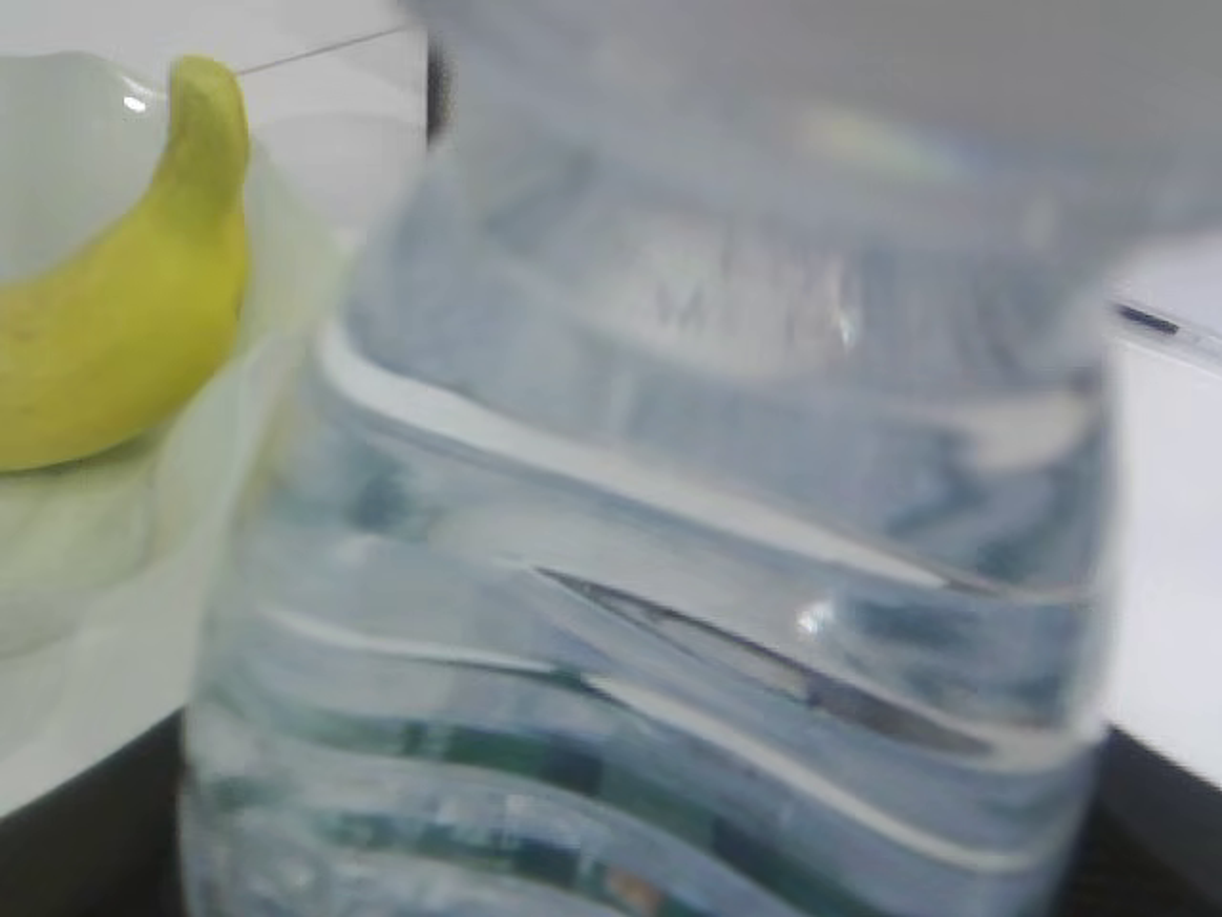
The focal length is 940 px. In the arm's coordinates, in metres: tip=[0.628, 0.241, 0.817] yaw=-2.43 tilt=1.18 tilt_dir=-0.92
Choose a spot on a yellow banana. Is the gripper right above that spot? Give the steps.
Yellow banana: at (117, 335)
Going straight down, the gripper lands at: (570, 870)
Offset right in the image ~ -0.101 m
Offset up in the image ~ 0.084 m
Image right, in the arm's axes = (cos(yaw), sin(yaw)) = (cos(-2.43), sin(-2.43)) = (-0.757, -0.653)
Image up, in the arm's axes = (-sin(yaw), cos(yaw)) = (0.653, -0.757)
Move = offset right * image right + offset up * image up = -0.101 * (-0.757, -0.653) + 0.084 * (0.653, -0.757) = (0.131, 0.002) m
Goal = tip + move = (0.628, 0.241) + (0.131, 0.002) = (0.759, 0.243) m
Distance to move = sqrt(0.131**2 + 0.002**2) = 0.131 m
Lined up (within 0.02 m)? 0.131 >= 0.02, so no
